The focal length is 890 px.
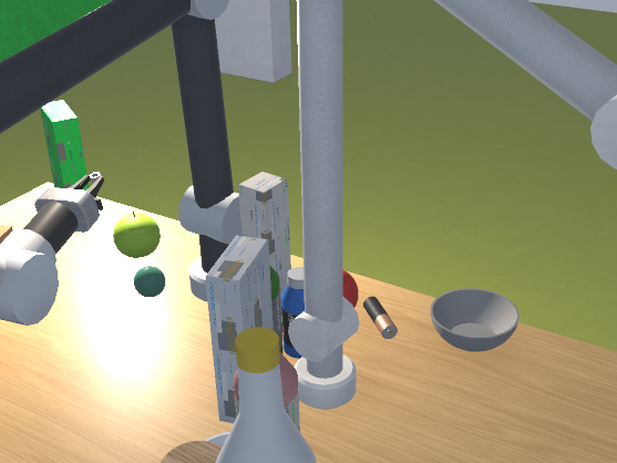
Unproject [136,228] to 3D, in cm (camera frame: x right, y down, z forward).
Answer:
(-24.4, -0.4, 126.7)

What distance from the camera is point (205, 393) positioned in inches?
40.39

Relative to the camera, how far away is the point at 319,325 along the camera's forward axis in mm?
944

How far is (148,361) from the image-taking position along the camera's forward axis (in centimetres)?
108.3

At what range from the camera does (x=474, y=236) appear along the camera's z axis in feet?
9.260

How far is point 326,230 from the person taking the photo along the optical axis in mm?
897

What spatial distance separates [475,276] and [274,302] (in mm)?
1668

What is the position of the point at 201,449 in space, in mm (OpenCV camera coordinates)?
(-88, 178, 725)

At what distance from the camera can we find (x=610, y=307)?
2450 millimetres

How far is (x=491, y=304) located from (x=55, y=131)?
690mm

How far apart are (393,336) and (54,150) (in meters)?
0.617

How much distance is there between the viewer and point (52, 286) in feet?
3.863

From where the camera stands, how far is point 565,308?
245.2 cm
